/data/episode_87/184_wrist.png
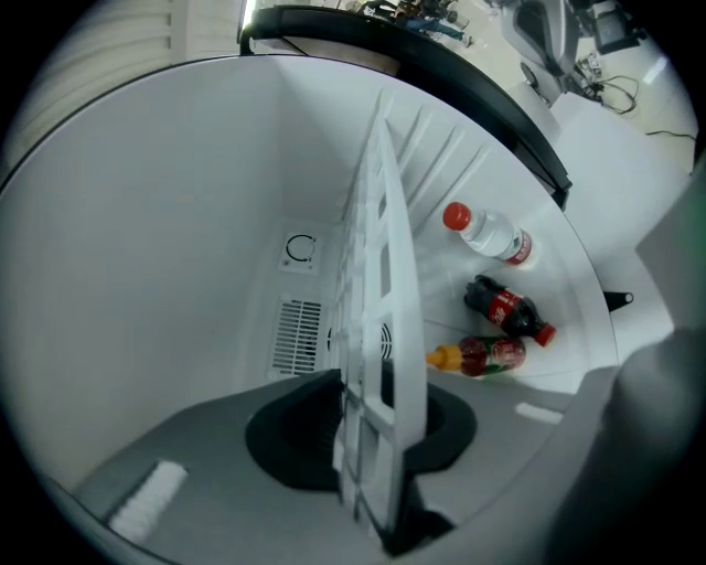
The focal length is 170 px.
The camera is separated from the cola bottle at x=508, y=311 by 0.19 metres.
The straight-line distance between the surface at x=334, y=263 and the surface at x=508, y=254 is 0.25 metres.
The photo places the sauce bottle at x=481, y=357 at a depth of 0.18 metres.
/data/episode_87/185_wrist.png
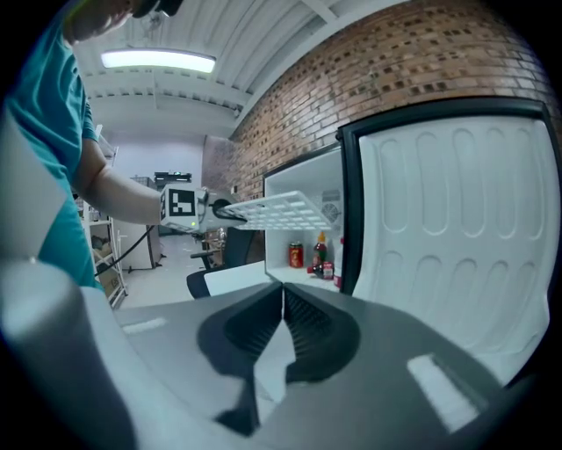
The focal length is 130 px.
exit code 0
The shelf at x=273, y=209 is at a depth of 0.24 metres.
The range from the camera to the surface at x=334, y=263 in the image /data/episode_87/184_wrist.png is 0.23 metres.
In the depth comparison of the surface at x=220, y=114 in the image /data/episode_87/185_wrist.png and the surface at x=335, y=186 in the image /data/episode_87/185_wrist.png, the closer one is the surface at x=335, y=186 in the image /data/episode_87/185_wrist.png.
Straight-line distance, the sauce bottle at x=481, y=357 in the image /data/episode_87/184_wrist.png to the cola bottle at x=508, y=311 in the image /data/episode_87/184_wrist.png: 0.08 metres.
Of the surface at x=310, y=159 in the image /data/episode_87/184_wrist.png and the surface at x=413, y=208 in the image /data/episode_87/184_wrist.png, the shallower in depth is the surface at x=310, y=159 in the image /data/episode_87/184_wrist.png.
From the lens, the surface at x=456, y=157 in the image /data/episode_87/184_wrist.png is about 0.15 metres away.
